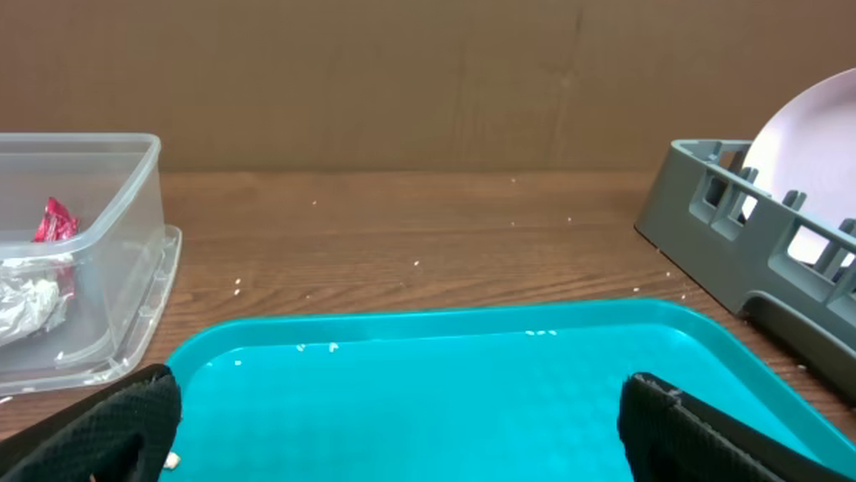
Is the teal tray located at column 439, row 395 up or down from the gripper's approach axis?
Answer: down
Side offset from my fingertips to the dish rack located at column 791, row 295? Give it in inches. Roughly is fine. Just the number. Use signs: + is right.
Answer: +12
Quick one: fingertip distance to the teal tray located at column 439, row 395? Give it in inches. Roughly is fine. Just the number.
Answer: 9
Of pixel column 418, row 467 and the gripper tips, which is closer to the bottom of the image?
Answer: pixel column 418, row 467
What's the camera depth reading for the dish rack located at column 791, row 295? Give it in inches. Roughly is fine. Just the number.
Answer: 14
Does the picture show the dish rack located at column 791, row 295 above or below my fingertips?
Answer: above
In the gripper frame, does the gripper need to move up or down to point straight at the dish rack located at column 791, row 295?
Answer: down
